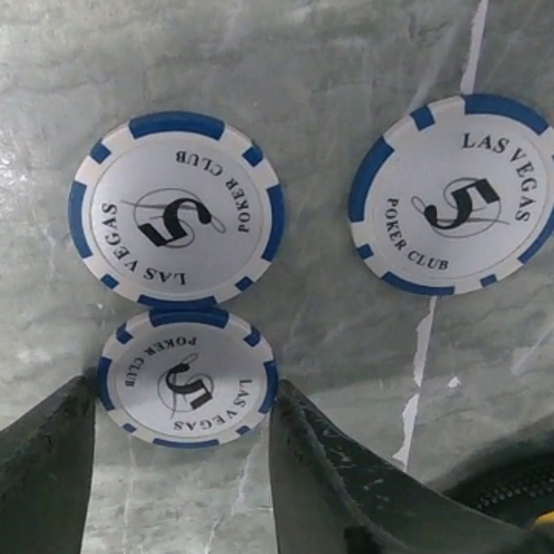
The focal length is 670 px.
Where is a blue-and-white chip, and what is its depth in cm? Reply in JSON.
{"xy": [463, 175], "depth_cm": 12.0}
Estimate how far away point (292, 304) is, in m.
0.139
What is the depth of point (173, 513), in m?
0.178
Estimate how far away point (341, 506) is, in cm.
7.9
